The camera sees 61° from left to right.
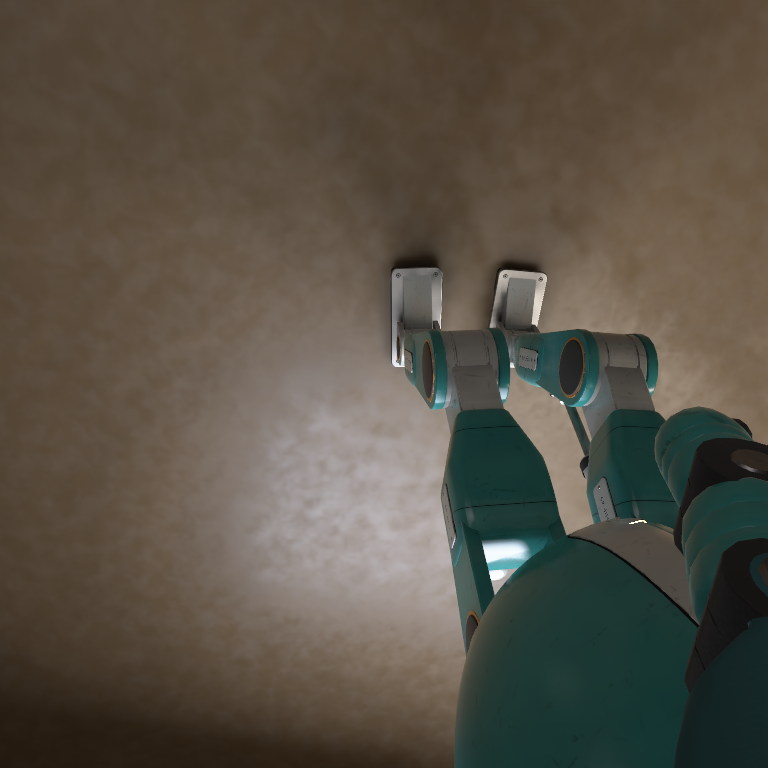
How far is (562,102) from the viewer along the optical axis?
45.00 inches

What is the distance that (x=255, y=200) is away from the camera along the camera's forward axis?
1154 mm

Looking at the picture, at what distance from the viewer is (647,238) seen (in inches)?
49.44

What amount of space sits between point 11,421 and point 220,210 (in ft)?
1.944

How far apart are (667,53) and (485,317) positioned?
55.5cm

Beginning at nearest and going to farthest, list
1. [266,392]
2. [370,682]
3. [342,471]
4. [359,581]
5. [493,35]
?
[493,35] < [266,392] < [342,471] < [359,581] < [370,682]

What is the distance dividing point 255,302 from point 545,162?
59.5 centimetres

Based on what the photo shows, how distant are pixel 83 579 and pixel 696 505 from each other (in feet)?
5.105

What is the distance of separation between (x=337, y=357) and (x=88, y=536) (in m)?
0.668

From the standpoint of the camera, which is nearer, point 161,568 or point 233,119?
point 233,119

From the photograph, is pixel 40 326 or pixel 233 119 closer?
pixel 233 119

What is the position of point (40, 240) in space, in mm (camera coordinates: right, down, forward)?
(-607, -254, 1143)

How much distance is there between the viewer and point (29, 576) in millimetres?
1408

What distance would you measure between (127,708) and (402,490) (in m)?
0.887

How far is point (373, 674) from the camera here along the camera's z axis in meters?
1.623

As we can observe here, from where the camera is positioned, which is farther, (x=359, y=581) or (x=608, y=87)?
(x=359, y=581)

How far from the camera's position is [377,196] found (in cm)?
117.3

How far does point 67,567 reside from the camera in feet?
4.624

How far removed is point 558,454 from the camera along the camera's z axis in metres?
1.427

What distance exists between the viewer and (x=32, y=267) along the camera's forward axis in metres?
1.159

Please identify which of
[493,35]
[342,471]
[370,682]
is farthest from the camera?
[370,682]

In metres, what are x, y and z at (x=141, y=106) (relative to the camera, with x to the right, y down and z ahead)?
(-0.404, -0.462, 1.077)

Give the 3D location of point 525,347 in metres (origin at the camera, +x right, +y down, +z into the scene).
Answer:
(0.230, -0.059, 1.049)
